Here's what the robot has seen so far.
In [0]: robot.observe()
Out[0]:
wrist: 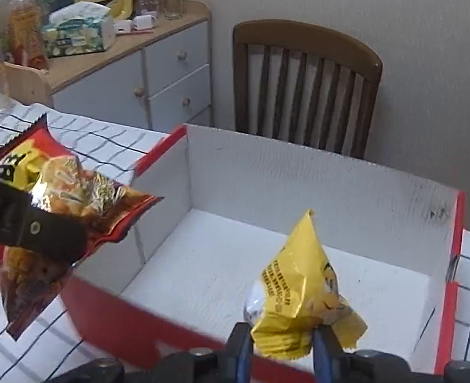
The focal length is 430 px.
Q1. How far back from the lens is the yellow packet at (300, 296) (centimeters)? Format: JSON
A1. {"estimate_cm": 14}

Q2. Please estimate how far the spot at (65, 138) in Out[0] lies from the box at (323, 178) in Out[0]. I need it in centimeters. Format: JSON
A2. {"estimate_cm": 42}

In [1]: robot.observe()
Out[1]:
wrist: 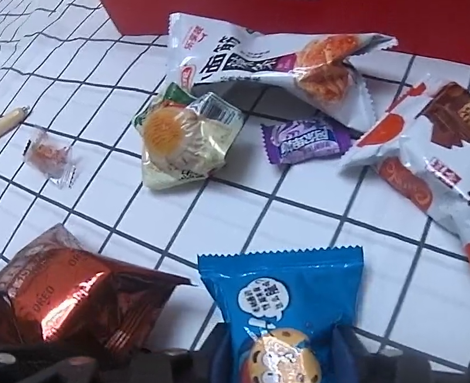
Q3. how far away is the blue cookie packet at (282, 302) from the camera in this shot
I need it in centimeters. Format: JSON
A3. {"estimate_cm": 14}

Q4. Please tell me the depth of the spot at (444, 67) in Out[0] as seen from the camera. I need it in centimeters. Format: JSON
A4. {"estimate_cm": 96}

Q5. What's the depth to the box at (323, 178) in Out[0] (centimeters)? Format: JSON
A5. {"estimate_cm": 40}

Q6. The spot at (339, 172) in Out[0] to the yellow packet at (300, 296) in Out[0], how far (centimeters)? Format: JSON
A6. {"estimate_cm": 27}

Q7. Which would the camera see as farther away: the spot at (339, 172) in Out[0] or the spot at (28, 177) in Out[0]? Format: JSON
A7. {"estimate": "spot at (339, 172) in Out[0]"}

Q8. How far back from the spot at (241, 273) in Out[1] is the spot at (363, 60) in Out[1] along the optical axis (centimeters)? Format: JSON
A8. {"estimate_cm": 11}

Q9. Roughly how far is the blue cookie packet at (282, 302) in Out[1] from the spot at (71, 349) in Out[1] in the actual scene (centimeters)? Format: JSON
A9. {"estimate_cm": 8}

